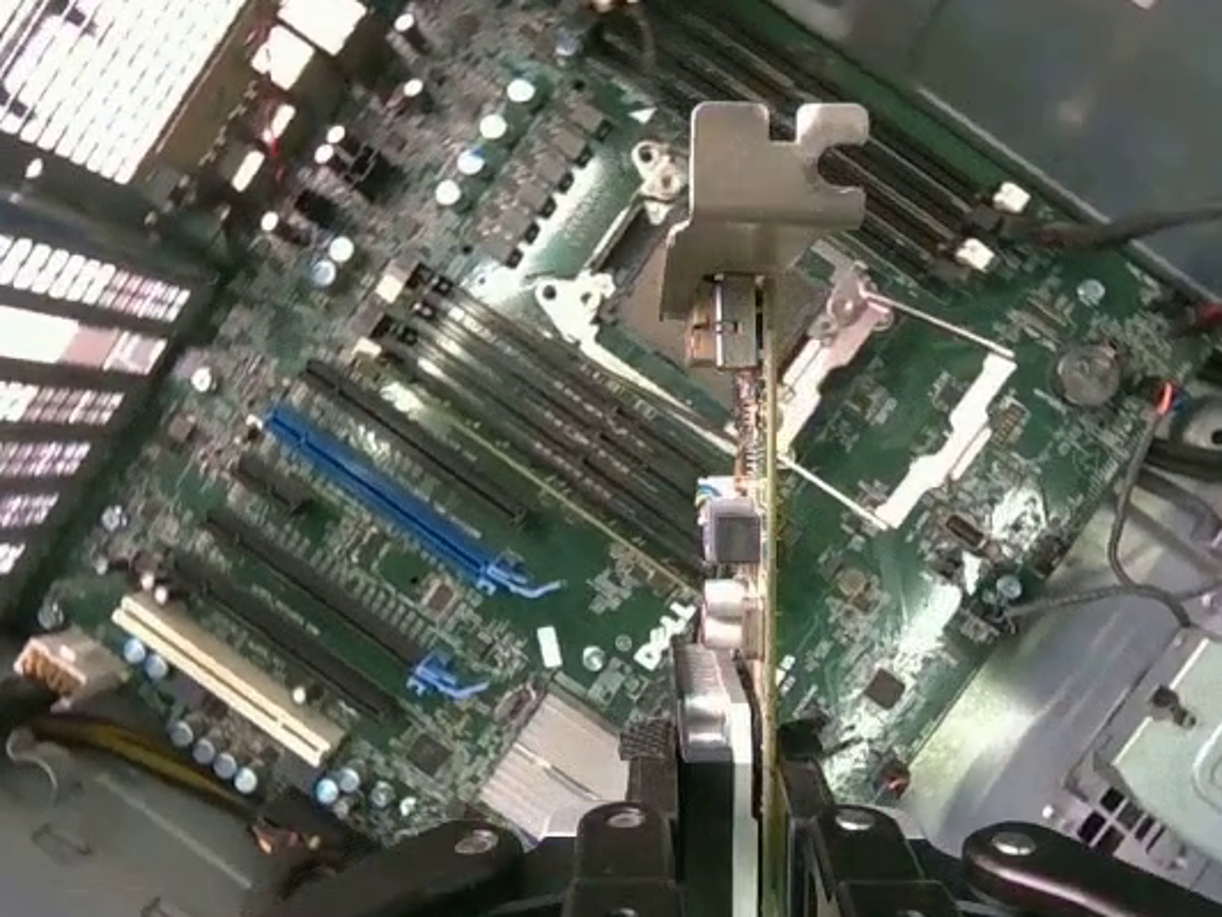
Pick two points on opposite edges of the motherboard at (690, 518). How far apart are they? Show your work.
Real size ≈ 28.4 cm
Edges: (256, 234), (958, 693)
Apparent size = √((958 − 256)² + (693 − 234)²) = 839 px
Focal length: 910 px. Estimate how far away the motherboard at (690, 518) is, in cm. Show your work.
Distance from the camera = focal length × real size / apparent size = 910 × 28.4 / 839 = 30.8 cm
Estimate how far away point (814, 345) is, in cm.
29.2
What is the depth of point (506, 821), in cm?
30.5
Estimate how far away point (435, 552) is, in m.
0.305
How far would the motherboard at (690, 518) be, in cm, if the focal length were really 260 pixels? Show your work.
Distance from the camera = focal length × real size / apparent size = 260 × 28.4 / 839 = 8.8 cm
